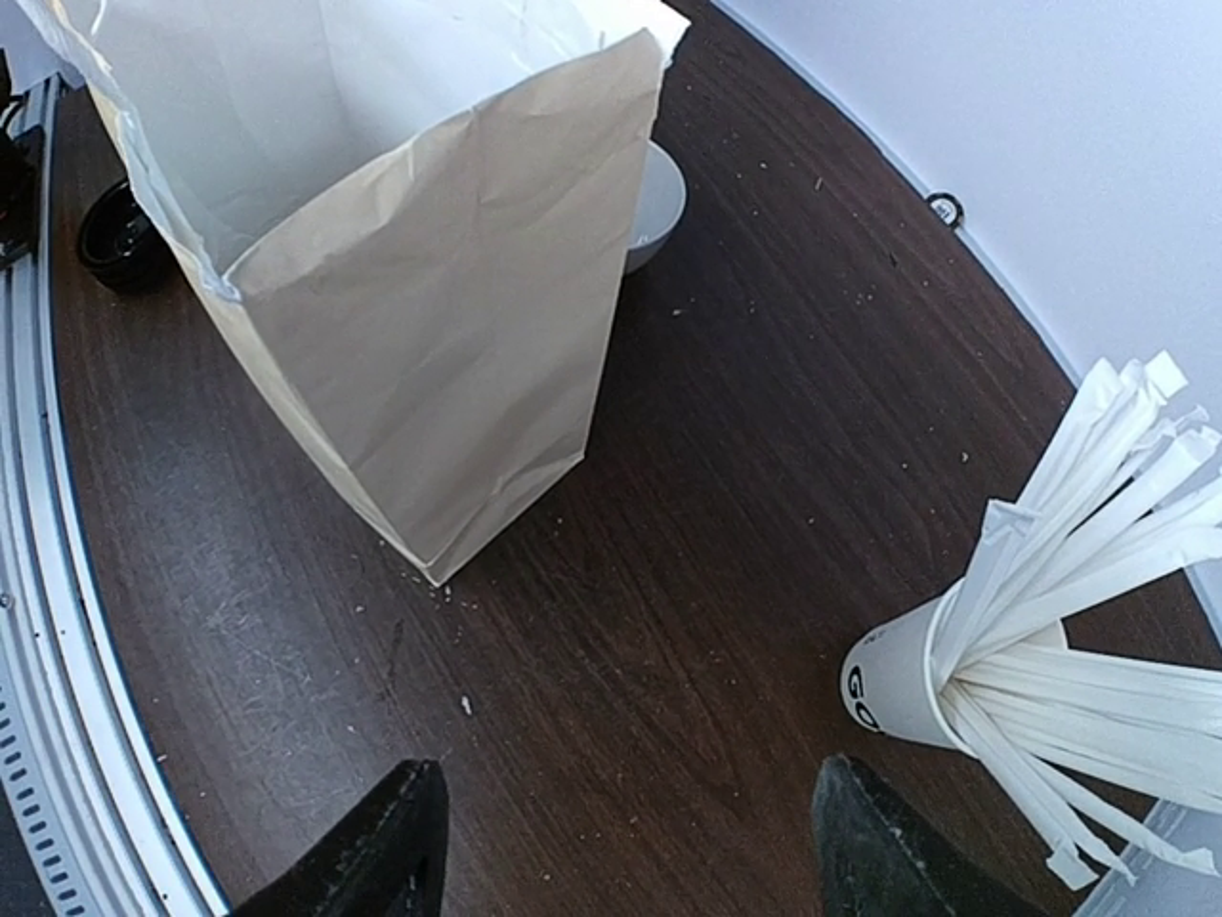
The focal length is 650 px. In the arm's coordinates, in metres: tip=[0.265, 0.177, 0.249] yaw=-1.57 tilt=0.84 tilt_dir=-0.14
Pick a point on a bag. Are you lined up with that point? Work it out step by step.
Bag: at (388, 190)
Spot straight below the gripper: (559, 749)
Gap right in the image ≈ -0.046 m
Gap up in the image ≈ 0.098 m
Image right, in the arm's axes = (cos(yaw), sin(yaw)) = (cos(-1.57), sin(-1.57)) = (0.001, -1.000)
Image up, in the arm's axes = (-sin(yaw), cos(yaw)) = (1.000, 0.001)
Move = gap right · image right + gap up · image up = -0.046 · (0.001, -1.000) + 0.098 · (1.000, 0.001) = (0.098, 0.046) m
Goal = tip + move = (0.265, 0.177) + (0.098, 0.046) = (0.363, 0.223) m
Length of the move = √(0.098² + 0.046²) = 0.108 m
Lined up (within 0.02 m)? 0.108 ≥ 0.02, so no
